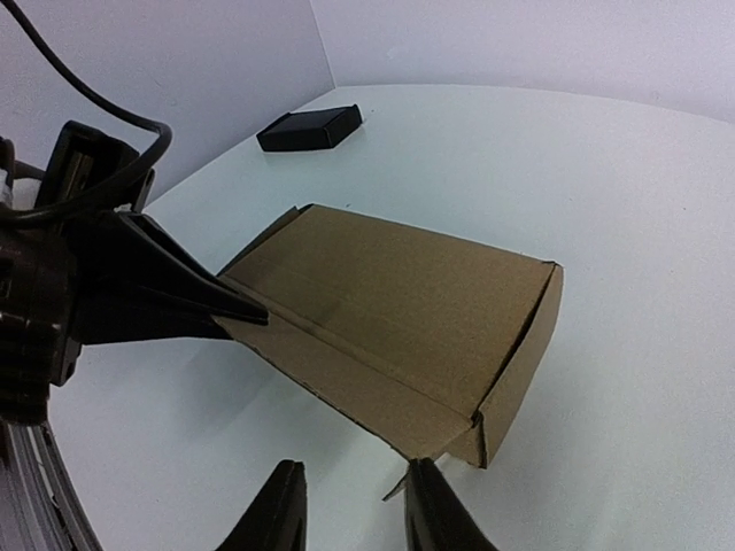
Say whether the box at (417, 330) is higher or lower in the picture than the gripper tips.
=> Higher.
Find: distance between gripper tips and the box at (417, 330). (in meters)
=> 0.08 m.
